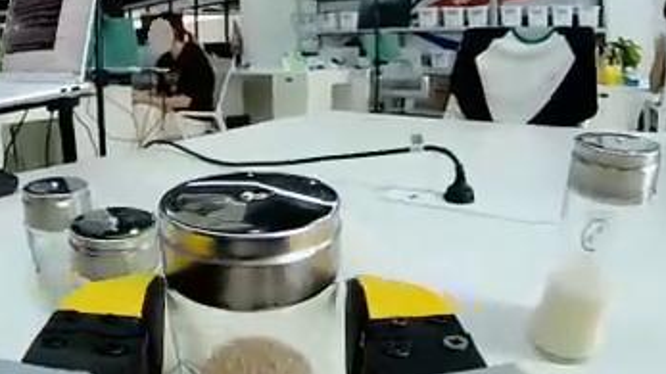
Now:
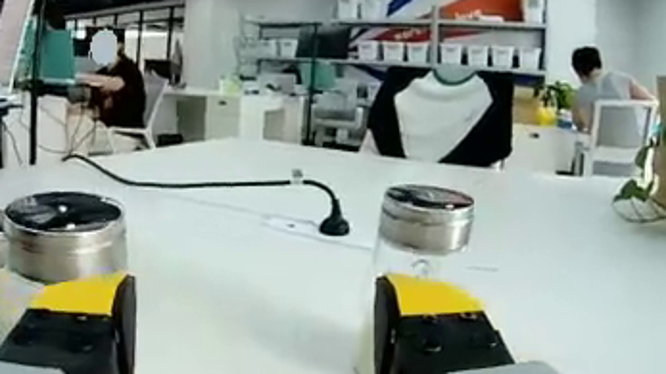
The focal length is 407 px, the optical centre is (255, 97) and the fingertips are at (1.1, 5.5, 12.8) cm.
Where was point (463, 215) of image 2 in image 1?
[653, 160]
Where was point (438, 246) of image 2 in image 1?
[633, 194]
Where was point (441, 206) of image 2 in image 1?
[628, 152]
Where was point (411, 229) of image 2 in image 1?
[607, 176]
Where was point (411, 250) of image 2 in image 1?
[605, 200]
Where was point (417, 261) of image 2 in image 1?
[597, 217]
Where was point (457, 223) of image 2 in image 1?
[648, 168]
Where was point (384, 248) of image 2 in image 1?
[575, 200]
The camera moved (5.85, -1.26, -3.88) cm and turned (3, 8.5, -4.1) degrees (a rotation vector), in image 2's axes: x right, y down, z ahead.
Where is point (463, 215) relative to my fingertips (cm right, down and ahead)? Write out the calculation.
Match in image 1: (653, 160)
Lens distortion: too large to triangulate
Depth by eye ≈ 18.3 cm
Right of the camera ≈ 10.7 cm
Down from the camera ≈ 6.1 cm
Offset = (right, down, depth) - fingertips = (10.7, 6.1, 18.3) - (1.1, 5.5, 12.8) = (9.6, 0.6, 5.5) cm
If I closed now, would that point be between the fingertips? no
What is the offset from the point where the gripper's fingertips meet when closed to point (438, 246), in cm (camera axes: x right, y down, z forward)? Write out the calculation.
Match in image 1: (633, 194)
Lens distortion: too large to triangulate
Depth by eye ≈ 18.2 cm
Right of the camera ≈ 9.3 cm
Down from the camera ≈ 7.6 cm
Offset = (right, down, depth) - fingertips = (9.3, 7.6, 18.2) - (1.1, 5.5, 12.8) = (8.2, 2.1, 5.4) cm
If I closed now, would that point be between the fingertips? no
